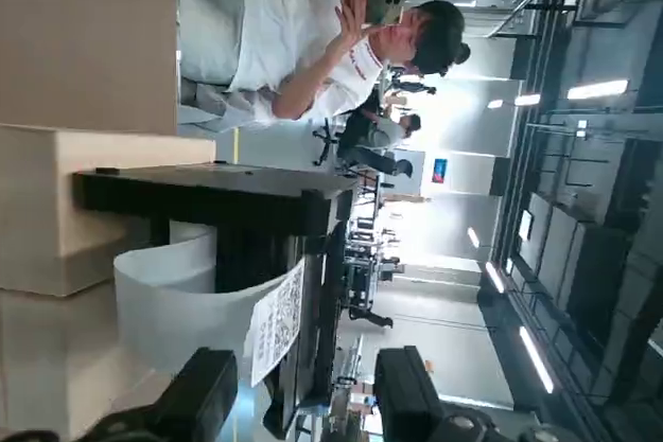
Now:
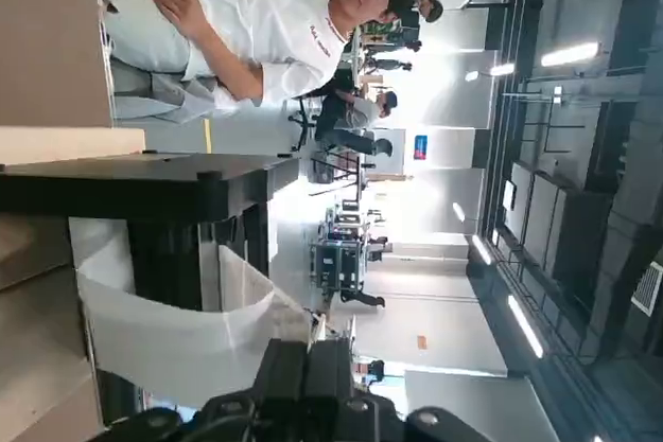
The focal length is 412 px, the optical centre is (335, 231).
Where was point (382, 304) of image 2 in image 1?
[390, 325]
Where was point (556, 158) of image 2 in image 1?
[576, 191]
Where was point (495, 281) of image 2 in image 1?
[507, 311]
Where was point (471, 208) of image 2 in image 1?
[486, 235]
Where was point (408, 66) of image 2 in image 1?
[433, 90]
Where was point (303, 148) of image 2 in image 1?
[325, 164]
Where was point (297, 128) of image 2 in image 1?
[320, 144]
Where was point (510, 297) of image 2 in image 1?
[522, 328]
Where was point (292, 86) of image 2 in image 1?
[328, 105]
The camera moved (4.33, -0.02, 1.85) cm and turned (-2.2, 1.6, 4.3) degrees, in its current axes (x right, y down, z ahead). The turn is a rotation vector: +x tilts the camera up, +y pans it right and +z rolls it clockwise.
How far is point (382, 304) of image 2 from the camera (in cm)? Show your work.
Match in image 1: (390, 325)
Lens distortion: small
With the camera's turn undone = (390, 325) rotated by (2.2, -1.6, -4.3) degrees = (384, 304)
Parallax in x = 384 − 382 = 2 px, too small to triangulate
Depth by eye ≈ 642.0 cm
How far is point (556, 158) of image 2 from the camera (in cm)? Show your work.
Match in image 1: (576, 191)
Lens distortion: small
With the camera's turn undone = (576, 191) rotated by (2.2, -1.6, -4.3) degrees = (558, 158)
Parallax in x = 558 − 556 = 2 px, too small to triangulate
Depth by eye ≈ 559.0 cm
